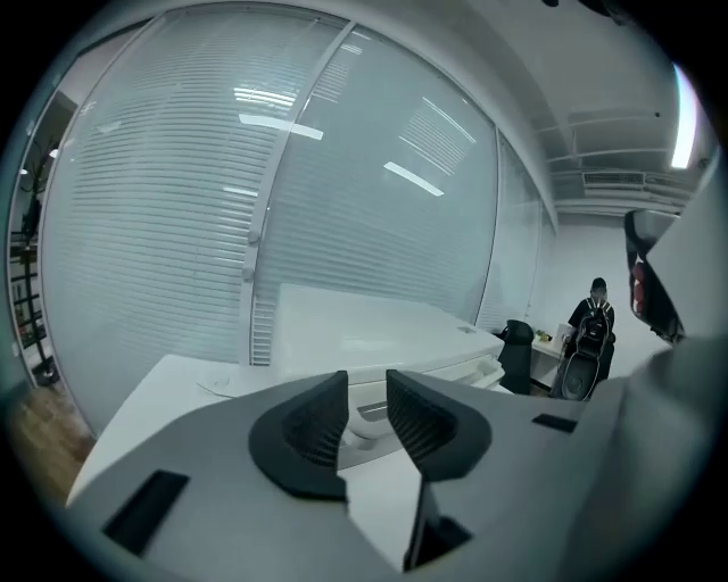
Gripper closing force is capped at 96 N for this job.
Q: Could you work out the distance between the point @ x=375, y=333 and the spot at pixel x=448, y=211 in meters?
A: 0.670 meters
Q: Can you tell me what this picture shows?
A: A fisheye view past a gripper's dark jaws shows a bulky white object on a white surface by glass panels with blinds, with someone in dark clothes in the background.
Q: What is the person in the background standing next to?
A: A desk
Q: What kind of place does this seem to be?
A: An office-like room
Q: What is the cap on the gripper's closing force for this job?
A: 96 N
